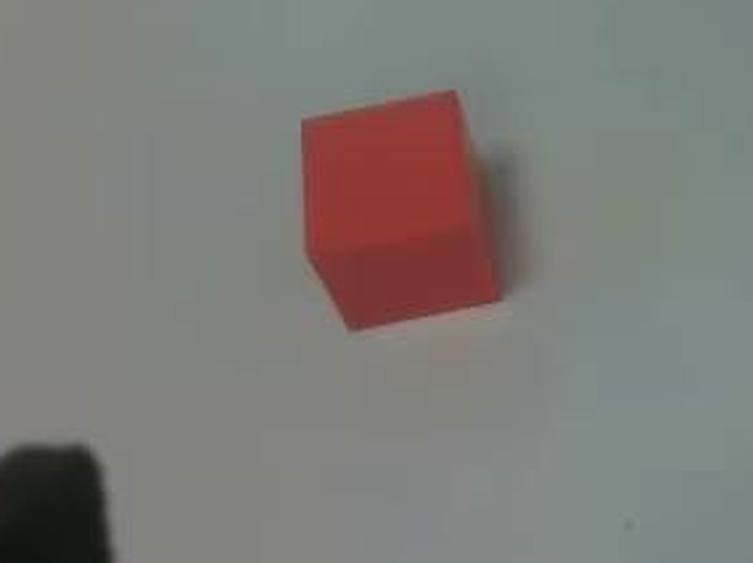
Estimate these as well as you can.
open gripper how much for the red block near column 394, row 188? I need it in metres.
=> approximately 0.041 m
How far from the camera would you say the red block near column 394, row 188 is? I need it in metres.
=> approximately 0.375 m
